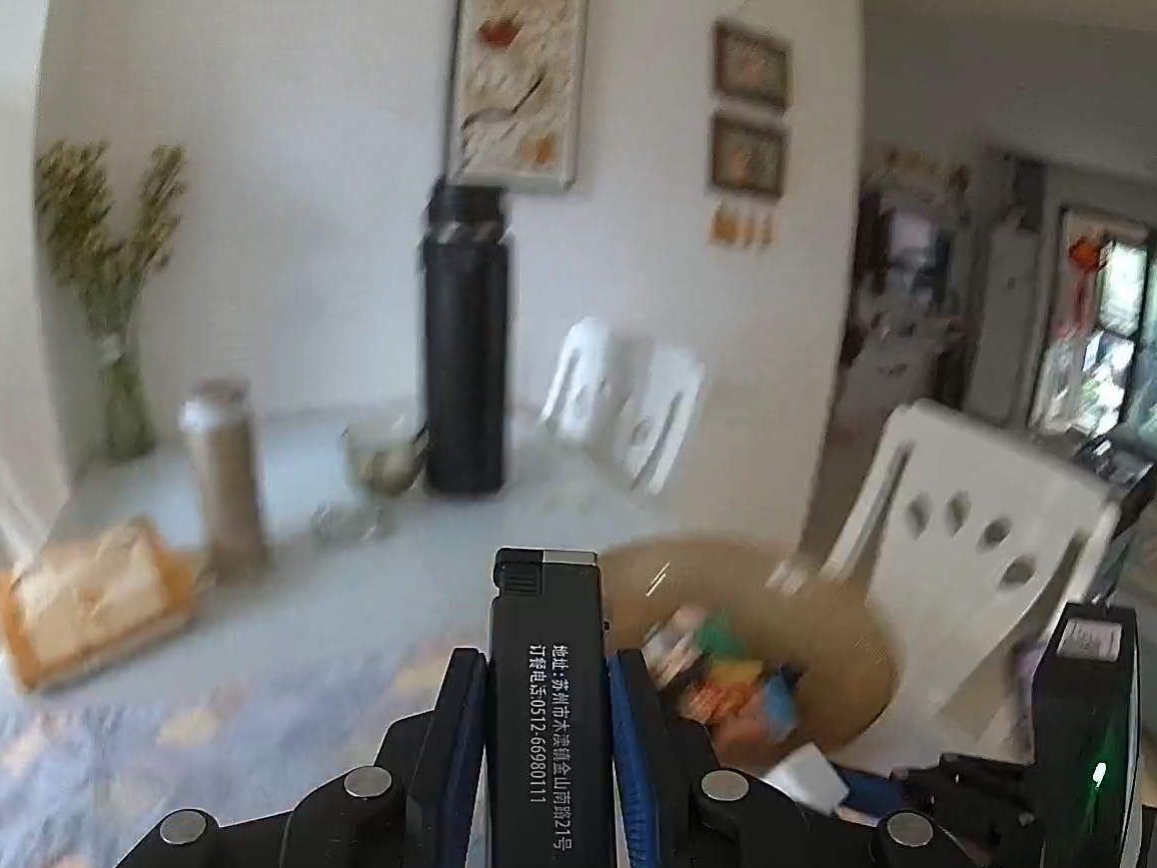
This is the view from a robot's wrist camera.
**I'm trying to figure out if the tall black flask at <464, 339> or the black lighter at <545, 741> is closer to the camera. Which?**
black lighter

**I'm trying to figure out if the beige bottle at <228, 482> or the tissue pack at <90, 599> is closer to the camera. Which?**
tissue pack

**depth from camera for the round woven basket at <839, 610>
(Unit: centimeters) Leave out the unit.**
47.6

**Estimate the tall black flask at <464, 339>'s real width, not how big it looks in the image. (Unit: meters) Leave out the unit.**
0.103

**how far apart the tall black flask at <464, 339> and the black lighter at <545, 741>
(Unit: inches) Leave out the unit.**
24.5

